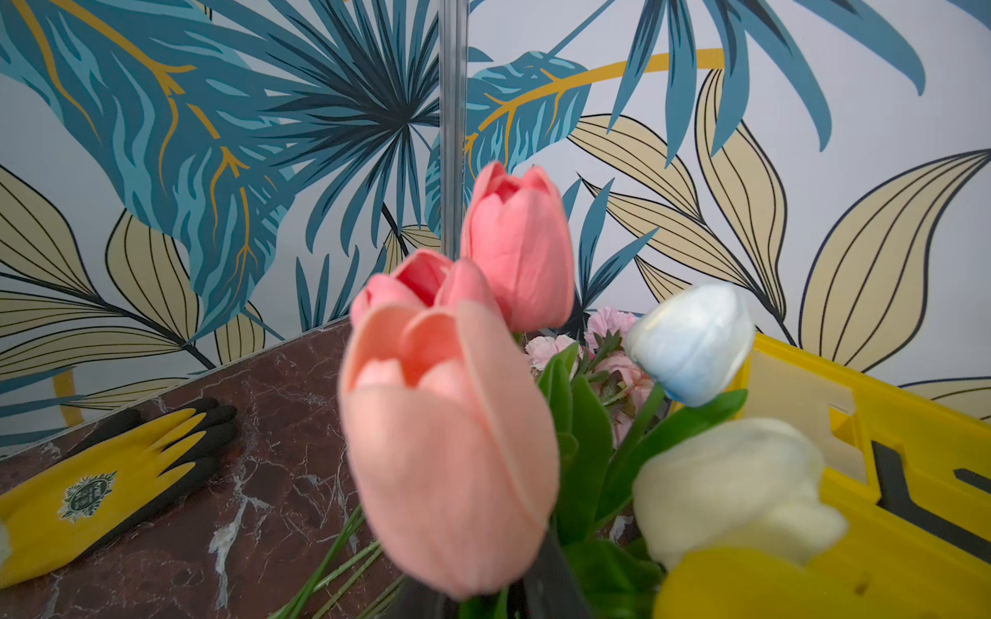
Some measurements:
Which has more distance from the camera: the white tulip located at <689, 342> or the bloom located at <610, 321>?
The bloom
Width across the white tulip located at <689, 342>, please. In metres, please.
About 0.039 m
